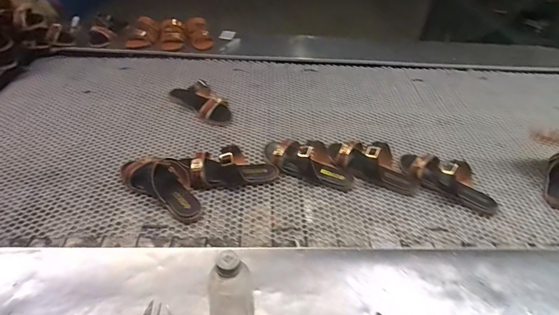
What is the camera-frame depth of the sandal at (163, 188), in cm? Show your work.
Opposite edges: (124, 163), (202, 215)
Real span across the line of sight: about 20.5 cm
Apparent span = sqrt((202 - 124)^2 + (215 - 163)^2) = 94 px
Focal length: about 340 px
Distance = focal length * real span / apparent span = 340 * 20.5 / 94 = 74.1 cm
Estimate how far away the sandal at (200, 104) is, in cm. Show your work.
Opposite edges: (174, 88), (227, 124)
Real span across the line of sight: about 19.3 cm
Apparent span = sqrt((227 - 174)^2 + (124 - 88)^2) = 64 px
Distance = focal length * real span / apparent span = 340 * 19.3 / 64 = 102.5 cm
